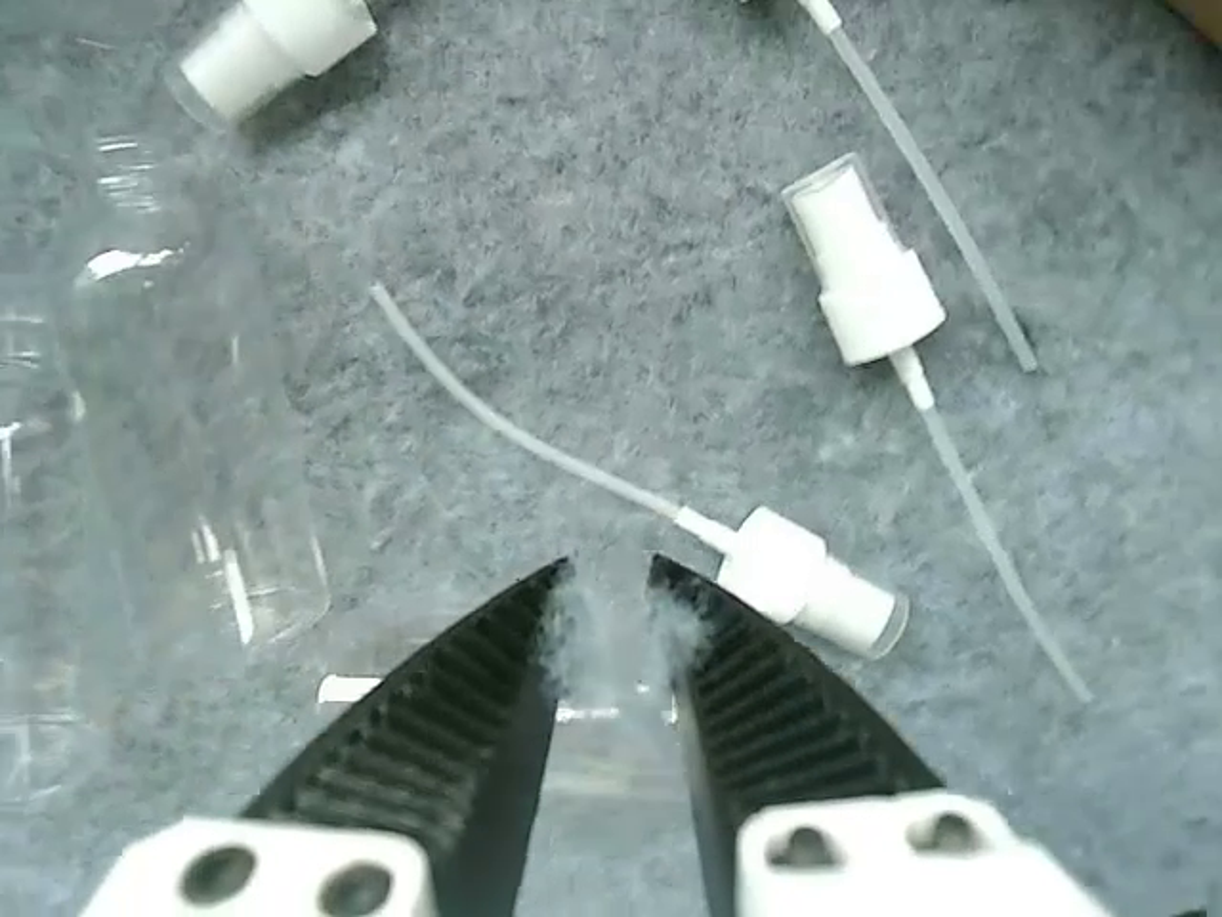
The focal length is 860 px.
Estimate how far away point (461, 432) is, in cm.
21.2
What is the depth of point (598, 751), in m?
0.229
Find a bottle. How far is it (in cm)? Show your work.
Location: (167, 329)
Edge pixels: (134, 139), (231, 653)
Size in the image = sqrt((231 - 134)^2 + (653 - 139)^2) = 523 px
True size: about 12.7 cm
Distance from the camera = focal length * true size / size in the image = 860 * 12.7 / 523 = 20.9 cm
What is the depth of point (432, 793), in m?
0.089
